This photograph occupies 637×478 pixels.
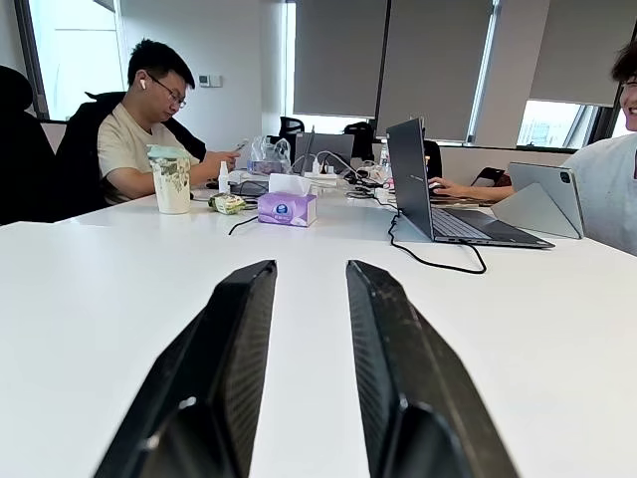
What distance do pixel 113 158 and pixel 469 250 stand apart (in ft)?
3.293

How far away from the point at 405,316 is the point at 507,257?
0.588 m

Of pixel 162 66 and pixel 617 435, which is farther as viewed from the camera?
pixel 162 66

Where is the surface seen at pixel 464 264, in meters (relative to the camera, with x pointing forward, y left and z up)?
(0.511, -0.243, -0.015)

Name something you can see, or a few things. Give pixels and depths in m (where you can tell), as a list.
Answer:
- cup [170,179]: 0.664 m
- black cable [449,267]
- open laptop [418,185]: 0.648 m
- purple tissue box [288,208]: 0.668 m

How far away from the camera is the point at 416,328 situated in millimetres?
63

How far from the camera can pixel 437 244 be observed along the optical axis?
1.975ft

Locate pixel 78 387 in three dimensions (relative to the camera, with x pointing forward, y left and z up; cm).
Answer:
(23.1, 18.7, -10.2)

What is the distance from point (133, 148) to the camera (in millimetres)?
983

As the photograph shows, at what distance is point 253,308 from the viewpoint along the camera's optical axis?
0.071 metres

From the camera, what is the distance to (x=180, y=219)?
661 millimetres

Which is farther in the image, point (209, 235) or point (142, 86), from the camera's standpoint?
point (142, 86)

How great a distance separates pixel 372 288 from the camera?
7.4 cm

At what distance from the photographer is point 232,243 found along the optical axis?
545mm

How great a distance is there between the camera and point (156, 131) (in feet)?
3.603

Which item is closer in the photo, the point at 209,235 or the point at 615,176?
the point at 209,235

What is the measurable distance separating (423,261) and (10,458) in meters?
0.502

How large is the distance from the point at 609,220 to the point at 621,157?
172 millimetres
